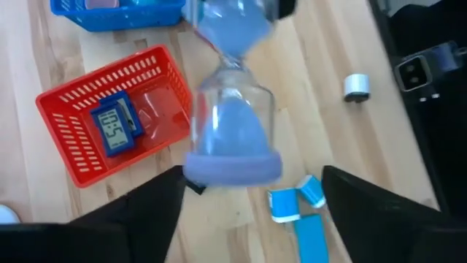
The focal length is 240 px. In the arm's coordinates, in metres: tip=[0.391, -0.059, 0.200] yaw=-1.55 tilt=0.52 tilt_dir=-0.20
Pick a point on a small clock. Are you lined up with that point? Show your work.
Small clock: at (115, 130)
Going straight down, the gripper lands at: (257, 174)
Offset right in the picture ≈ -0.132 m
Offset up in the picture ≈ 0.050 m
Picture right, in the arm's axes = (cos(yaw), sin(yaw)) = (cos(-1.55), sin(-1.55)) = (0.021, -1.000)
Picture up, in the arm's axes = (-sin(yaw), cos(yaw)) = (1.000, 0.021)
Move = offset right × picture right + offset up × picture up = -0.132 × (0.021, -1.000) + 0.050 × (1.000, 0.021) = (0.047, 0.133) m
Goal = tip + move = (0.391, -0.059) + (0.047, 0.133) = (0.438, 0.074) m
Length of the move = √(0.047² + 0.133²) = 0.141 m
Lined up (within 0.02 m)? 0.141 ≥ 0.02, so no
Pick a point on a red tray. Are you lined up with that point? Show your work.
Red tray: at (66, 146)
Going straight down, the gripper lands at: (257, 174)
Offset right in the picture ≈ -0.173 m
Offset up in the picture ≈ 0.029 m
Picture right, in the arm's axes = (cos(yaw), sin(yaw)) = (cos(-1.55), sin(-1.55)) = (0.021, -1.000)
Picture up, in the arm's axes = (-sin(yaw), cos(yaw)) = (1.000, 0.021)
Move = offset right × picture right + offset up × picture up = -0.173 × (0.021, -1.000) + 0.029 × (1.000, 0.021) = (0.025, 0.174) m
Goal = tip + move = (0.391, -0.059) + (0.025, 0.174) = (0.416, 0.115) m
Length of the move = √(0.025² + 0.174²) = 0.176 m
Lined up (within 0.02 m)? 0.176 ≥ 0.02, so no
